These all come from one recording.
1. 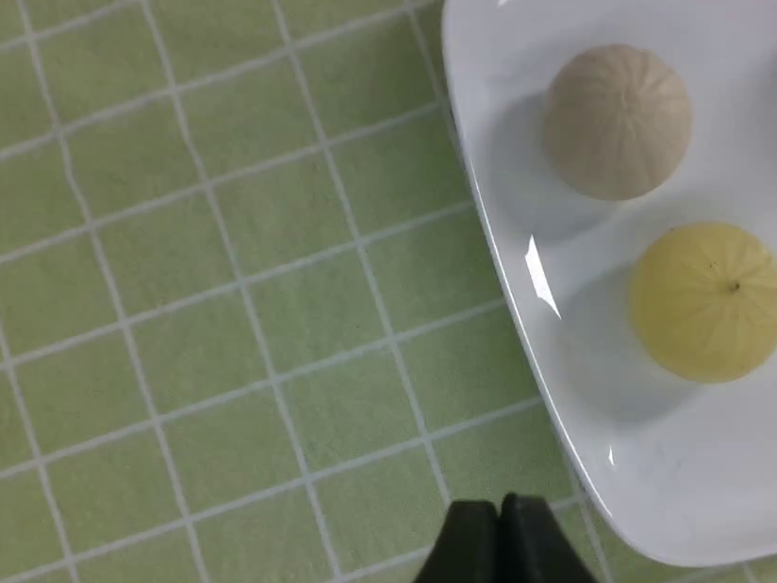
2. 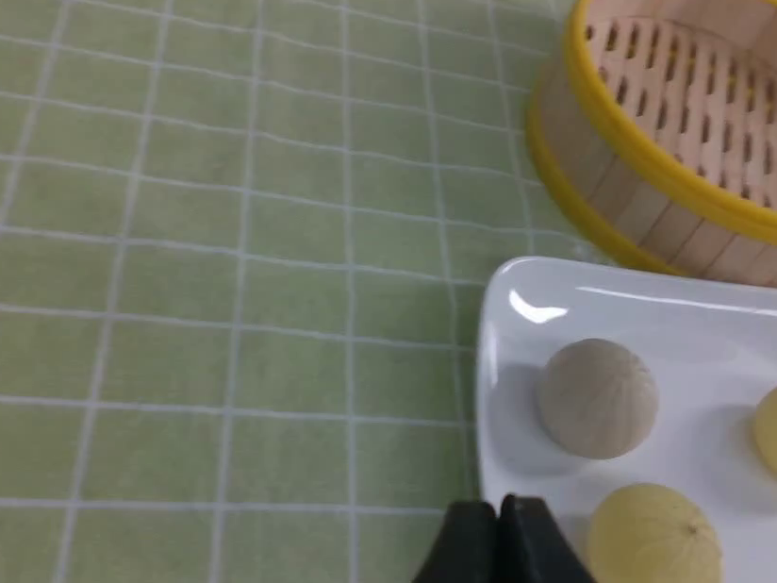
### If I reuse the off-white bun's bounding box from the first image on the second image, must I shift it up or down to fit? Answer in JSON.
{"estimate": "down"}

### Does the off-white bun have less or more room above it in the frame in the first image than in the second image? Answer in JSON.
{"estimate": "less"}

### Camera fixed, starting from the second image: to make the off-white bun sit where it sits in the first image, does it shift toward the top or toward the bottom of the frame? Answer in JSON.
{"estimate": "toward the top"}

